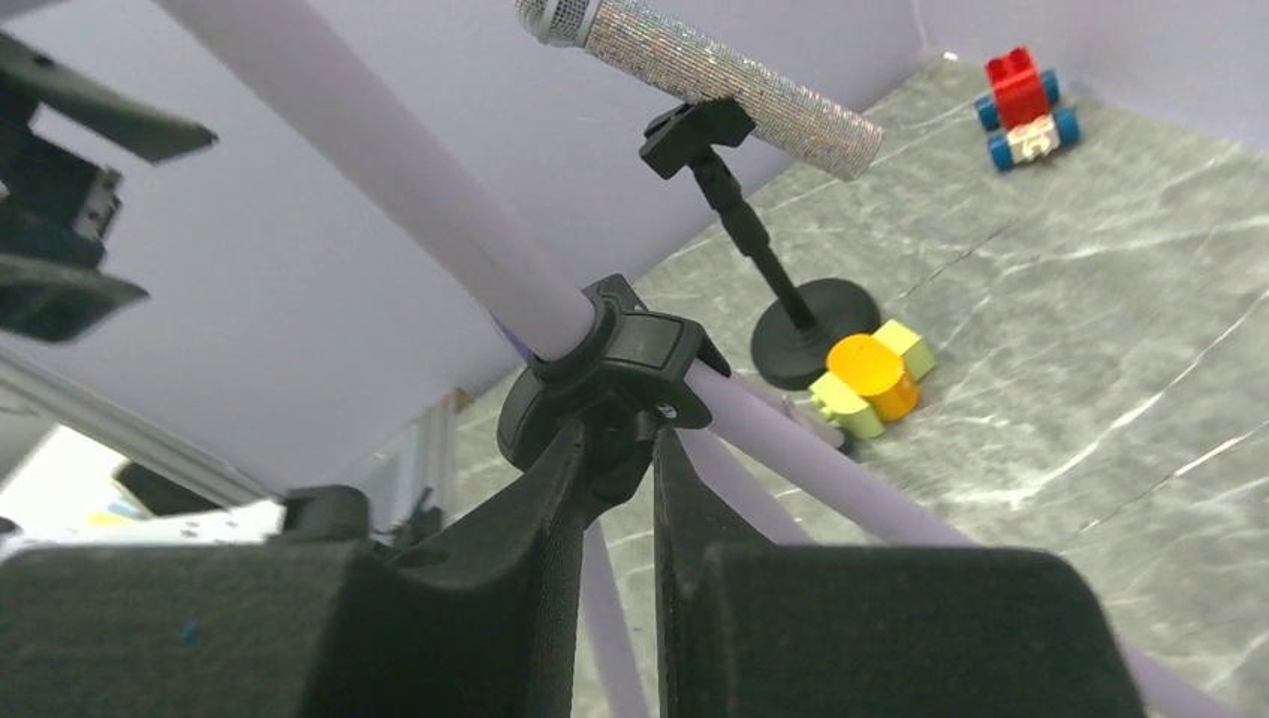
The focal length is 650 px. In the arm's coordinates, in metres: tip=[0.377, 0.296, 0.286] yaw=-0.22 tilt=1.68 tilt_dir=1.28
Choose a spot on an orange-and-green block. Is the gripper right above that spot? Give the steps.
Orange-and-green block: pixel (865, 392)
Spot straight below the gripper: (629, 445)
Gap right in the image ≈ 0.021 m
Gap up in the image ≈ 0.209 m
Image right, in the arm's axes = (cos(yaw), sin(yaw)) = (cos(-0.22), sin(-0.22)) = (0.976, -0.218)
Image up, in the arm's axes = (-sin(yaw), cos(yaw)) = (0.218, 0.976)
Move = gap right × image right + gap up × image up = 0.021 × (0.976, -0.218) + 0.209 × (0.218, 0.976) = (0.066, 0.199) m
New position = tip + move = (0.377, 0.296) + (0.066, 0.199) = (0.443, 0.495) m
Distance to move = √(0.066² + 0.199²) = 0.210 m
Lined up (within 0.02 m)? 0.210 ≥ 0.02, so no
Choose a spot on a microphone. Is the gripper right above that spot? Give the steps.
Microphone: pixel (645, 44)
Spot straight below the gripper: (629, 445)
Gap right in the image ≈ 0.004 m
Gap up in the image ≈ 0.288 m
Image right, in the arm's axes = (cos(yaw), sin(yaw)) = (cos(-0.22), sin(-0.22)) = (0.976, -0.218)
Image up, in the arm's axes = (-sin(yaw), cos(yaw)) = (0.218, 0.976)
Move = gap right × image right + gap up × image up = 0.004 × (0.976, -0.218) + 0.288 × (0.218, 0.976) = (0.067, 0.280) m
New position = tip + move = (0.377, 0.296) + (0.067, 0.280) = (0.444, 0.576) m
Distance to move = √(0.067² + 0.280²) = 0.288 m
Lined up (within 0.02 m)? 0.288 ≥ 0.02, so no
